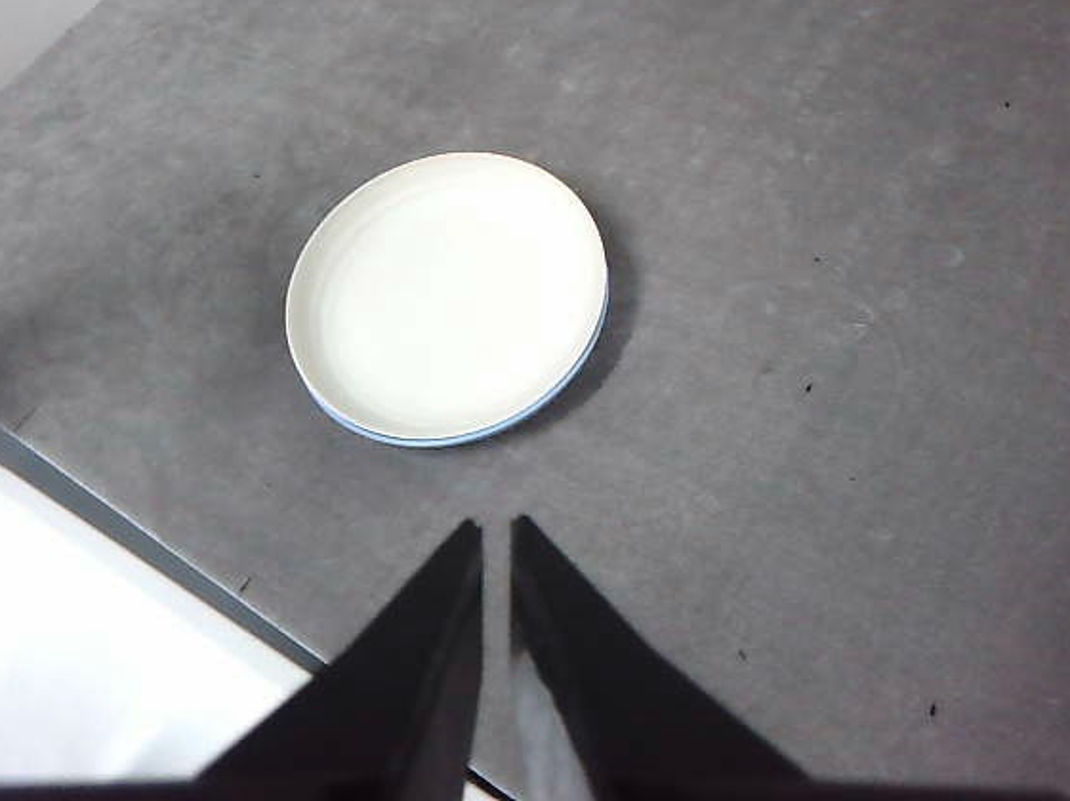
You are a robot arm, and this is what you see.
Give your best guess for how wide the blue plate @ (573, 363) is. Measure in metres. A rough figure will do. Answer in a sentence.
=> From the image, the width of the blue plate @ (573, 363) is estimated at 0.20 m.
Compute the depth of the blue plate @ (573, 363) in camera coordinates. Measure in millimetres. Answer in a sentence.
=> The camera sees the blue plate @ (573, 363) at a depth of 480 mm.
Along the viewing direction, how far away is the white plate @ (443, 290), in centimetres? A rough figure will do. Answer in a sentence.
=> The distance between the lens and the white plate @ (443, 290) is 55 cm.
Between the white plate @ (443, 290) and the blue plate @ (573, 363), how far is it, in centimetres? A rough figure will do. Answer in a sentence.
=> distance from the blue plate @ (573, 363) to the white plate @ (443, 290) is roughly 11 cm
